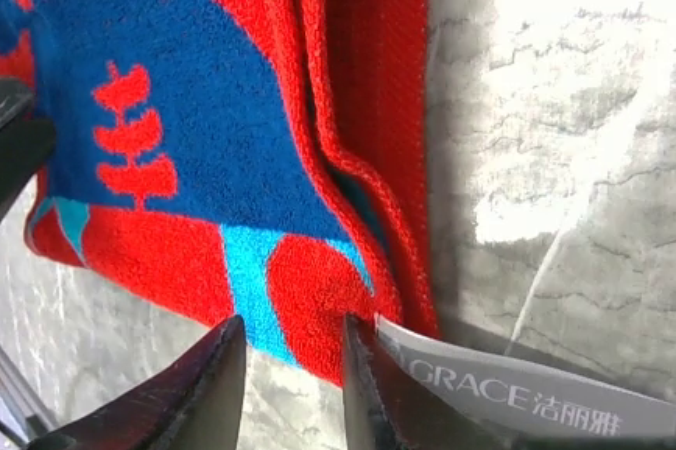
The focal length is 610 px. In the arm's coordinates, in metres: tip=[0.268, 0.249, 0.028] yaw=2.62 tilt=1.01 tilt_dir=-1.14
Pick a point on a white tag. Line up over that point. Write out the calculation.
White tag: pixel (528, 397)
Going straight down, the gripper lands at: (319, 325)
Error right in the picture ≈ 0.058 m
Error up in the picture ≈ 0.008 m, after correcting for the viewing angle (in raw pixels, the point is below the landing spot)
Picture right, in the arm's axes = (cos(yaw), sin(yaw)) = (cos(2.62), sin(2.62)) = (-0.867, 0.498)
Picture up, in the arm's axes = (-sin(yaw), cos(yaw)) = (-0.498, -0.867)
Move = error right · picture right + error up · picture up = 0.058 · (-0.867, 0.498) + 0.008 · (-0.498, -0.867) = (-0.054, 0.022) m
New position = tip + move = (0.268, 0.249) + (-0.054, 0.022) = (0.214, 0.271) m
Length of the move = √((-0.054)² + 0.022²) = 0.058 m
Already lined up (within 0.02 m)? 0.058 ≥ 0.02, so no
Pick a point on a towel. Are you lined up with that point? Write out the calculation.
Towel: pixel (217, 44)
Going straight down, the gripper lands at: (319, 325)
Error right in the picture ≈ -0.036 m
Error up in the picture ≈ 0.067 m
Picture right, in the arm's axes = (cos(yaw), sin(yaw)) = (cos(2.62), sin(2.62)) = (-0.867, 0.498)
Picture up, in the arm's axes = (-sin(yaw), cos(yaw)) = (-0.498, -0.867)
Move = error right · picture right + error up · picture up = -0.036 · (-0.867, 0.498) + 0.067 · (-0.498, -0.867) = (-0.002, -0.076) m
New position = tip + move = (0.268, 0.249) + (-0.002, -0.076) = (0.266, 0.173) m
Length of the move = √((-0.002)² + (-0.076)²) = 0.076 m
Lined up (within 0.02 m)? 0.076 ≥ 0.02, so no
